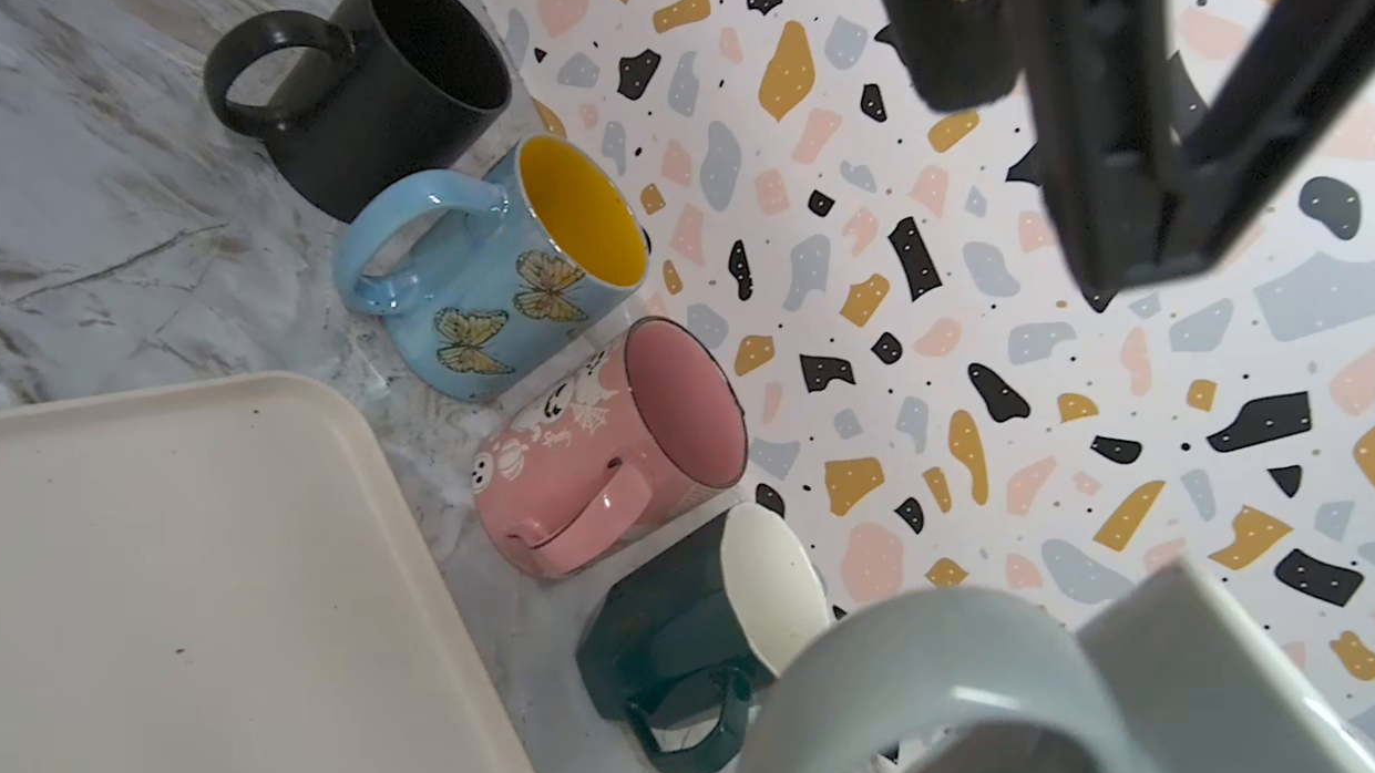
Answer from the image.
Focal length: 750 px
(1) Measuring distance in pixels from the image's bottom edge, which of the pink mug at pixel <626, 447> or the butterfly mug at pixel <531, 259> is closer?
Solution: the pink mug
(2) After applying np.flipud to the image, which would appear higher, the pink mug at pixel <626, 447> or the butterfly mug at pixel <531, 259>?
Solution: the pink mug
